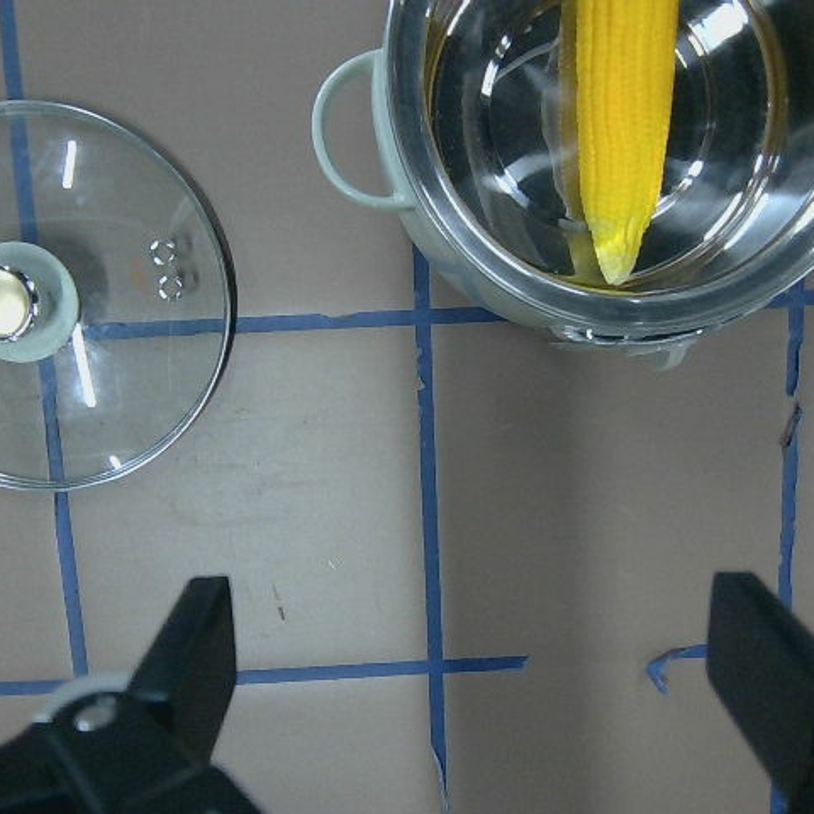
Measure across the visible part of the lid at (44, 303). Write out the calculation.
Physical span ≈ 24.0 cm
Edges: (44, 102), (44, 487)
Span in the image = 487 - 102 = 385 px
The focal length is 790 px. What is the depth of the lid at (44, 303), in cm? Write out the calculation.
Distance from the camera = focal length × physical span / span in the image = 790 × 24.0 / 385 = 49.2 cm
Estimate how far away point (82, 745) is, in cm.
9.4
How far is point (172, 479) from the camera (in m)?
0.518
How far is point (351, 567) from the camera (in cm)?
53.0
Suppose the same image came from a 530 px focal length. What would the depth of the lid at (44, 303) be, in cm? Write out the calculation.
Distance from the camera = focal length × physical span / span in the image = 530 × 24.0 / 385 = 33.0 cm
